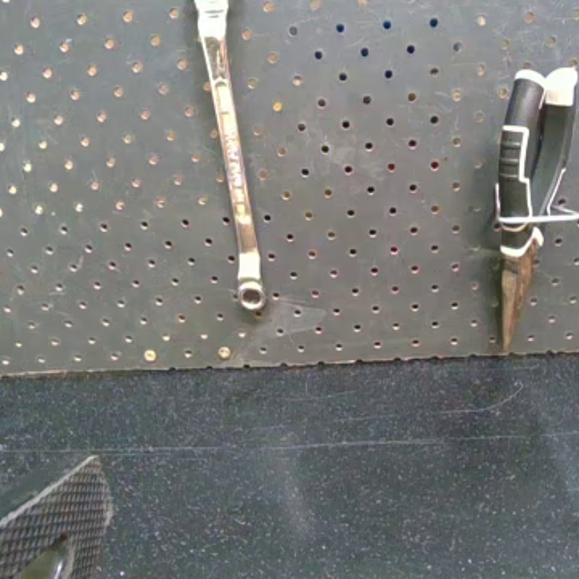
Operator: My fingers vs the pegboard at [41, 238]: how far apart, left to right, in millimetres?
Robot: Around 210 millimetres left.
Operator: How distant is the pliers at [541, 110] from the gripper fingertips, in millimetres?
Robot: It's 257 millimetres.
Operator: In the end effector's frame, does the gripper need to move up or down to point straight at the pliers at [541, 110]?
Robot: Shift up.
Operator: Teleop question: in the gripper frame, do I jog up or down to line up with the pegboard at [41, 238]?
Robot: The gripper should go down.
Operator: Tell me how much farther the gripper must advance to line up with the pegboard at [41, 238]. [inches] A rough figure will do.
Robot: 9 inches in the pointing direction.
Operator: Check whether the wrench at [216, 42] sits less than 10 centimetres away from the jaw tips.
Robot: no
